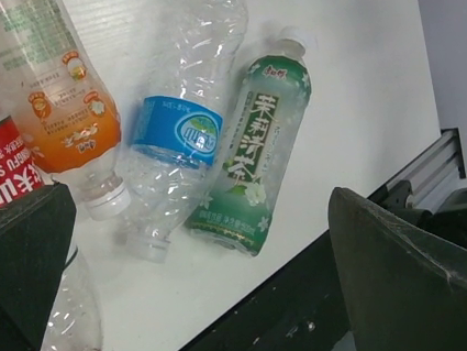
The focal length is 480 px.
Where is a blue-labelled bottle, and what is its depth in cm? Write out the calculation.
Location: (179, 121)
Opposite edges: (140, 110), (221, 131)
Size in the image = √((221 - 140)² + (131 - 110)²) = 84 px
Physical size ≈ 6.4 cm
Distance from the camera = focal length × physical size / size in the image = 480 × 6.4 / 84 = 36.6 cm
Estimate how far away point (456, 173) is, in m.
0.847
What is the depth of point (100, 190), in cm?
31.8
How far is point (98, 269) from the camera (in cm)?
36.4
